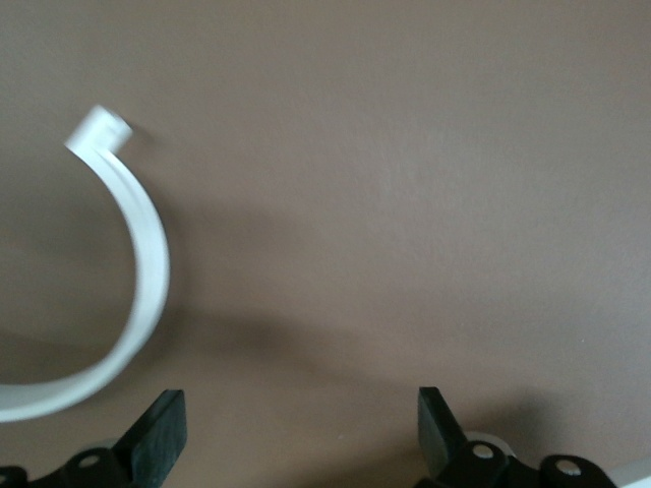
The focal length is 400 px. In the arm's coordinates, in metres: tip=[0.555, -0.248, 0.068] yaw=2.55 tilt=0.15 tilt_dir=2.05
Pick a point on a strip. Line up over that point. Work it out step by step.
Strip: at (141, 263)
Going straight down, the gripper lands at: (295, 333)
Error right in the picture: about -0.079 m
Error up in the picture: about 0.049 m
Picture right, in the arm's axes = (cos(yaw), sin(yaw)) = (cos(2.55), sin(2.55)) = (-0.830, 0.558)
Picture up, in the arm's axes = (-sin(yaw), cos(yaw)) = (-0.558, -0.830)
Move = error right * picture right + error up * picture up = -0.079 * (-0.830, 0.558) + 0.049 * (-0.558, -0.830) = (0.038, -0.085) m
Target = tip + move = (0.555, -0.248) + (0.038, -0.085) = (0.593, -0.333) m
Length of the move = sqrt(0.038^2 + (-0.085)^2) = 0.093 m
Lined up before moving (within 0.02 m)? 0.093 >= 0.02, so no
